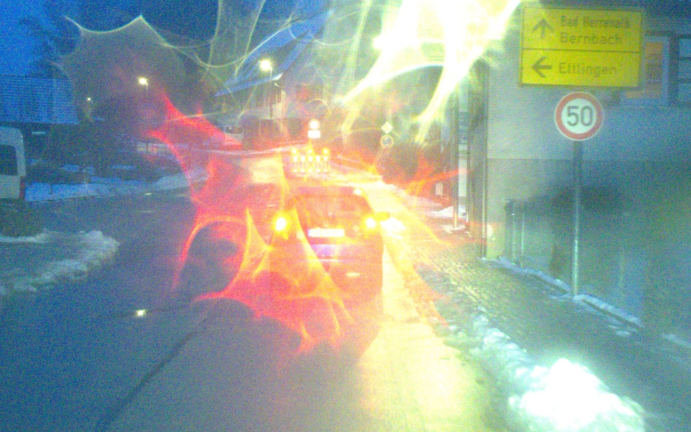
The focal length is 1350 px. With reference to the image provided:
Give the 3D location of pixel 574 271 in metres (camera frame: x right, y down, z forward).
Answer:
(3.08, 0.74, 18.16)

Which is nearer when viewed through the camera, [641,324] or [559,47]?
[641,324]

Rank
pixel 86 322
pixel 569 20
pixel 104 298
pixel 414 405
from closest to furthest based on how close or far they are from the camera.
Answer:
pixel 414 405
pixel 86 322
pixel 569 20
pixel 104 298

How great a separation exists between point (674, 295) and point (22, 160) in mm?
24596

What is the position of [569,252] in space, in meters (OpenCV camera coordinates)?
(3.07, 0.50, 18.44)

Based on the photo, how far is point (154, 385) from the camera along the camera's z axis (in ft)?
34.2

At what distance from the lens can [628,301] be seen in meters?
14.7

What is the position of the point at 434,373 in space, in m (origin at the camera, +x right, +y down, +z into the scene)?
(0.74, 1.29, 11.13)

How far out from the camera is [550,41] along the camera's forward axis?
53.3 feet

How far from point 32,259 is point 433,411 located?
15193 millimetres

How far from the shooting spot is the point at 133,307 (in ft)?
55.1

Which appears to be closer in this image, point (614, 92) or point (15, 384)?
point (15, 384)

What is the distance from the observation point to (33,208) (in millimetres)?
29106

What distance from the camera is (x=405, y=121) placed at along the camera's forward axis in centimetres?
6150

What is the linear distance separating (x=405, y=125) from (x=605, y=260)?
45.8m

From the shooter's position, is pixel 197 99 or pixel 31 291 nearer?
pixel 31 291

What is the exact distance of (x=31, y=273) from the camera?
20317 millimetres

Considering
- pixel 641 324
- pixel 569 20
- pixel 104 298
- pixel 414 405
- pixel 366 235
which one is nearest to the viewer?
pixel 414 405

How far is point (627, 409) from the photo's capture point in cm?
779

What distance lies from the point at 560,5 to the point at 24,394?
882cm

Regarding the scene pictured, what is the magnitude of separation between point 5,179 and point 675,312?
961 inches

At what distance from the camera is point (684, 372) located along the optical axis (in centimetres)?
1047

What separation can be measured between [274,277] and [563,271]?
13.2 ft
